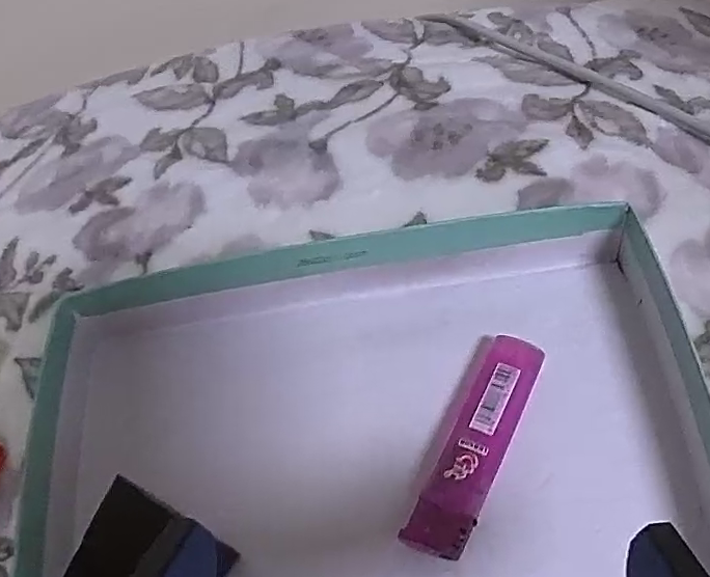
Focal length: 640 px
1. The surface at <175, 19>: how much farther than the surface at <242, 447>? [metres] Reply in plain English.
The surface at <175, 19> is farther from the camera than the surface at <242, 447> by 0.174 m.
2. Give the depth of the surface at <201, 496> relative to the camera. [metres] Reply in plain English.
The surface at <201, 496> is at a depth of 0.214 m.
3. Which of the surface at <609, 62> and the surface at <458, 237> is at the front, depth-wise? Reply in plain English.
In this photo, of the surface at <609, 62> and the surface at <458, 237>, the one closer to the camera is the surface at <458, 237>.
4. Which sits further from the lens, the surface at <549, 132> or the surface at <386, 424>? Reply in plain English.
When the surface at <386, 424> and the surface at <549, 132> are compared by camera distance, the farther is the surface at <549, 132>.
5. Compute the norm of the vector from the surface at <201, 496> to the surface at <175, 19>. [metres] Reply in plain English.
A straight line from the surface at <201, 496> to the surface at <175, 19> would be 0.323 m long.
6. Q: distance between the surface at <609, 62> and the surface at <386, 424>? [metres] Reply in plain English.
The surface at <386, 424> lies at a distance from the surface at <609, 62> of about 0.251 m.
